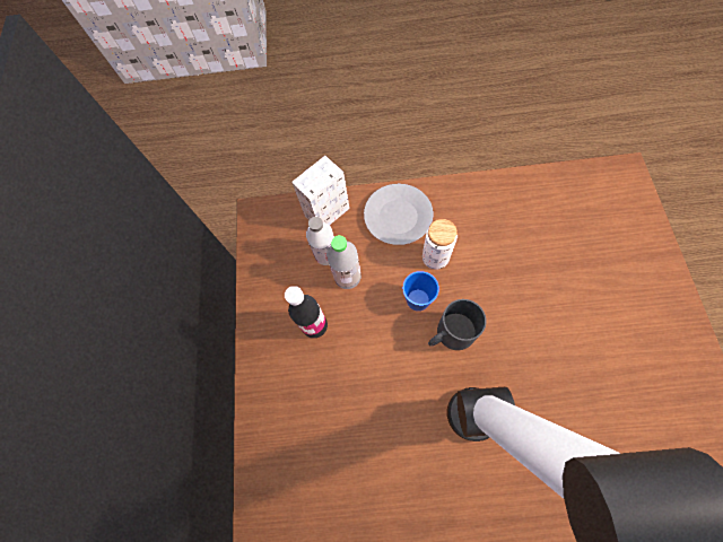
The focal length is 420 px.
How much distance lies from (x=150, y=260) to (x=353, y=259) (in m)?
0.434

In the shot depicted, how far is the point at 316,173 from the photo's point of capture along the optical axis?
919mm

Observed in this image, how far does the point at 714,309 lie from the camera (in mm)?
1621

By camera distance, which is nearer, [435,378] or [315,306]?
[315,306]

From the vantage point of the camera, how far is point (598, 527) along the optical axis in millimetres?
282

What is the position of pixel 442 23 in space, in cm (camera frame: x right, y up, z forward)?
(43.2, 132.6, 224.8)

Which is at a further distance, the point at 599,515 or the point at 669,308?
the point at 669,308

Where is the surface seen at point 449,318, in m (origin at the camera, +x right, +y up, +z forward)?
(0.197, -0.108, 0.944)

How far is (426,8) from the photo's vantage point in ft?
7.527

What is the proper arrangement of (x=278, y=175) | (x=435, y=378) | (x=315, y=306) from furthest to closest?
(x=278, y=175)
(x=435, y=378)
(x=315, y=306)

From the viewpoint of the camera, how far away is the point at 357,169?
1.946 metres

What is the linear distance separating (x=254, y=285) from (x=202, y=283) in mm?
240

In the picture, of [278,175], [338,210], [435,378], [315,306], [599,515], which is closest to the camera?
[599,515]

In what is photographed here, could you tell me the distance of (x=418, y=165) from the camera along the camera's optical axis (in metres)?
1.936

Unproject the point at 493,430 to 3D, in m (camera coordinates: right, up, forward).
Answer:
(0.184, -0.224, 0.588)

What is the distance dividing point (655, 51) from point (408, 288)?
2115 mm

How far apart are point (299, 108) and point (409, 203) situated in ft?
4.244

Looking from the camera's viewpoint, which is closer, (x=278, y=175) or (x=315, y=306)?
(x=315, y=306)

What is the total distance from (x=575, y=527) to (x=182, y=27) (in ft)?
7.662

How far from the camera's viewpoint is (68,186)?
0.669 meters

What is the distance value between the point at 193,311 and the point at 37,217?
51.6 centimetres

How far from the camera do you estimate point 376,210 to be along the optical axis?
1.049 metres

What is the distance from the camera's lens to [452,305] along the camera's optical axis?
2.854 feet
